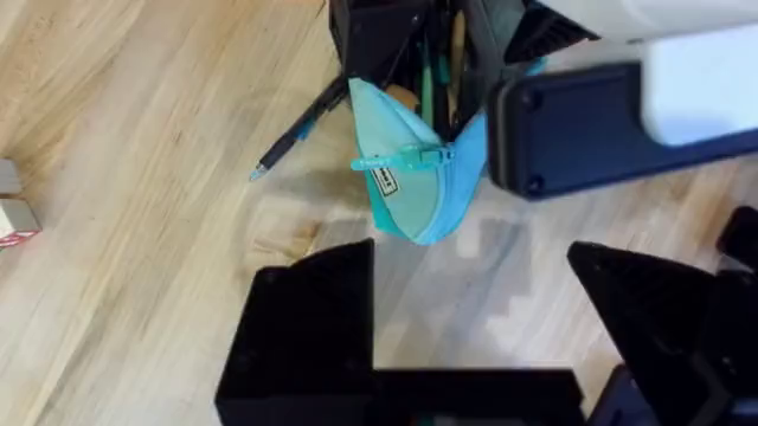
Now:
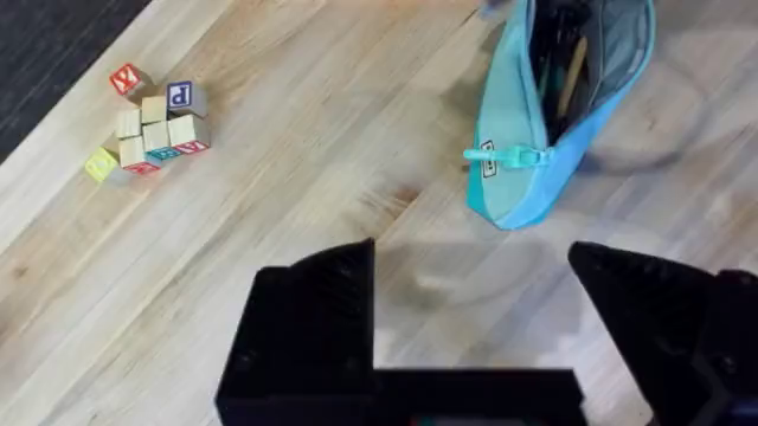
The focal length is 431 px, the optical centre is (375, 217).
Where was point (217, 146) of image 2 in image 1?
[50, 226]
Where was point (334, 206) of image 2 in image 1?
[225, 264]
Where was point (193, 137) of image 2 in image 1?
[11, 229]
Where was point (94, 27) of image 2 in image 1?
out of view
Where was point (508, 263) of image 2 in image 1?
[435, 278]
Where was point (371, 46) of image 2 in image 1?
[215, 59]
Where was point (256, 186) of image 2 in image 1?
[120, 264]
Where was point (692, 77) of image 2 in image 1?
hidden
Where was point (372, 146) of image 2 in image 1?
[251, 182]
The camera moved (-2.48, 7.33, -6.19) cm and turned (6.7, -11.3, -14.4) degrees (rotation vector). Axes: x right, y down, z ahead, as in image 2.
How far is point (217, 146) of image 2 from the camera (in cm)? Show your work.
Match in image 1: (50, 226)
Lens distortion: small
Corrected for the turn = (50, 226) rotated by (-6.7, 11.3, 14.4) degrees = (168, 210)
Shift in y = 210 − 146 = 64 px
Pixels from centre = 210 − 217 = -7 px
Depth = (focal length × move down − pixels from centre × move ahead) ÷ shift = (431 × 7.33 − (-7) × (-6.19)) ÷ 64 = (3159.23 − 43.33) ÷ 64 = 3115.9 ÷ 64 = 48.7 cm
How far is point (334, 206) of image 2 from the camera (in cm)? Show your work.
Match in image 1: (225, 264)
Lens distortion: small
Corrected for the turn = (225, 264) rotated by (-6.7, 11.3, 14.4) degrees = (300, 284)
Shift in y = 284 − 206 = 78 px
Pixels from centre = 284 − 217 = 67 px
Depth = (focal length × move down − pixels from centre × move ahead) ÷ shift = (431 × 7.33 − 67 × (-6.19)) ÷ 78 = (3159.23 − (-414.73)) ÷ 78 = 3573.96 ÷ 78 = 45.8 cm
